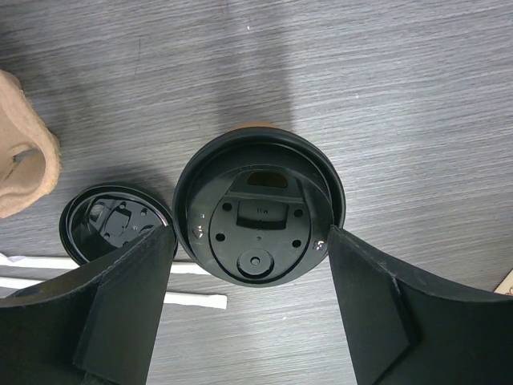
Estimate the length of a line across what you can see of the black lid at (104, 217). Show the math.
True size ≈ 8.1 cm
Endpoints: (61, 236), (155, 196)
Size in the image = √((155 - 61)² + (236 - 196)²) = 102 px
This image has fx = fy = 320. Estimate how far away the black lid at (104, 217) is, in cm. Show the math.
Depth = focal length × true size / size in the image = 320 × 8.1 / 102 = 25.4 cm
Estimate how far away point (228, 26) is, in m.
0.207
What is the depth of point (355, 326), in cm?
11.0
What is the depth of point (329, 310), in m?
0.312
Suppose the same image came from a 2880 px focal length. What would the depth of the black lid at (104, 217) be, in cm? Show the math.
Depth = focal length × true size / size in the image = 2880 × 8.1 / 102 = 228.7 cm
